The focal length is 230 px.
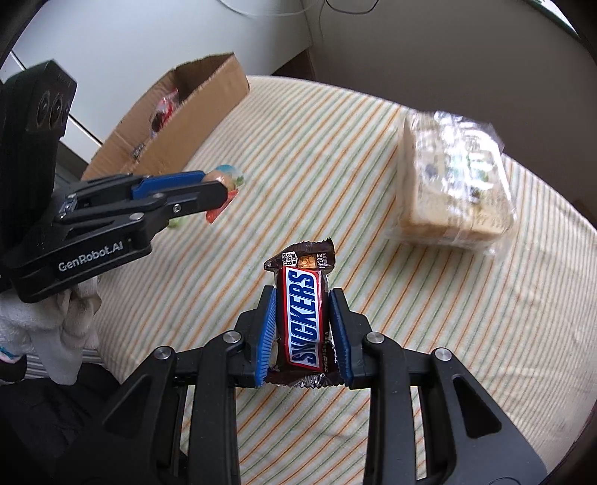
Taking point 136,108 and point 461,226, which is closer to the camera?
point 461,226

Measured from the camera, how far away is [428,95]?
0.402 meters

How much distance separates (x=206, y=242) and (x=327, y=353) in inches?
5.75

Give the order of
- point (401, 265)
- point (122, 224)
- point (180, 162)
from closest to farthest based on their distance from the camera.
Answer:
1. point (122, 224)
2. point (401, 265)
3. point (180, 162)

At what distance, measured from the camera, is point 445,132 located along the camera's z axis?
137mm

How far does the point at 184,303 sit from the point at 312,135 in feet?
0.642

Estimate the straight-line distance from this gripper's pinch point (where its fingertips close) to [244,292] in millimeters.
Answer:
60

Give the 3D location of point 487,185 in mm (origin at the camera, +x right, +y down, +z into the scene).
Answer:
(129, -35, 114)

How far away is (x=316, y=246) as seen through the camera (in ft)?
0.407

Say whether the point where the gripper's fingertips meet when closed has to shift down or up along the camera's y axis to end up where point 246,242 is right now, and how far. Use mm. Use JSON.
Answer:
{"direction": "up", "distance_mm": 32}

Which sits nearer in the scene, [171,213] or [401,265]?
[171,213]

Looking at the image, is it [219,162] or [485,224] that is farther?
[219,162]

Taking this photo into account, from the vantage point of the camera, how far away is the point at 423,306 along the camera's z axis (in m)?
0.135

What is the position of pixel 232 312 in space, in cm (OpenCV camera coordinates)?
(-5.2, 5.9, 16.7)

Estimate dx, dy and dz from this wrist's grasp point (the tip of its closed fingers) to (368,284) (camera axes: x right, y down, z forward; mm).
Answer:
(47, -4, 22)

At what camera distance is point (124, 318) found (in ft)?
0.628

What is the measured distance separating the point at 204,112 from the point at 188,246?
14.9 centimetres

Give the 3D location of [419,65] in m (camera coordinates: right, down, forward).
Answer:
(0.267, -0.377, 0.343)

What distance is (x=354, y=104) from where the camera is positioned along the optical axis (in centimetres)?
20.9

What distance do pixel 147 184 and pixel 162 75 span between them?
1.109 ft

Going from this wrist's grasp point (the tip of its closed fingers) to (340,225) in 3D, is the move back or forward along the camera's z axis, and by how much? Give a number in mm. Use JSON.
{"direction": "forward", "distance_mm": 41}

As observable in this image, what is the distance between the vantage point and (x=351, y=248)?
162mm

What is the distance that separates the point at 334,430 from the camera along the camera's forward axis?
0.386 ft

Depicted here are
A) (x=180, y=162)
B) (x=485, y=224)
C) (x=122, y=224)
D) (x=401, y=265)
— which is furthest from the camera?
(x=180, y=162)

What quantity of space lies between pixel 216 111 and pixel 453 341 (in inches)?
12.60

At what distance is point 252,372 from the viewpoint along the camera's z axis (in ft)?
0.208

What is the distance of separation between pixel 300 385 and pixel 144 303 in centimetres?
19.0
